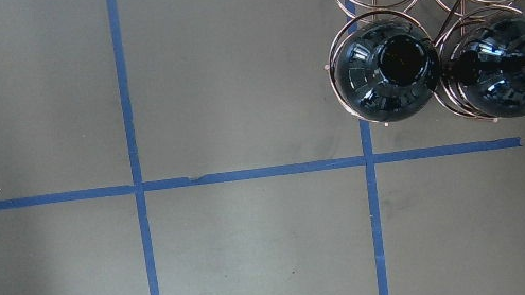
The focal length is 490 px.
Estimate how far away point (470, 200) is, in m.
0.506
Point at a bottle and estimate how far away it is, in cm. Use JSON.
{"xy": [387, 72], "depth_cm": 24.8}
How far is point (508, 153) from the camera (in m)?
0.500
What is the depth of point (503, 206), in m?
0.505
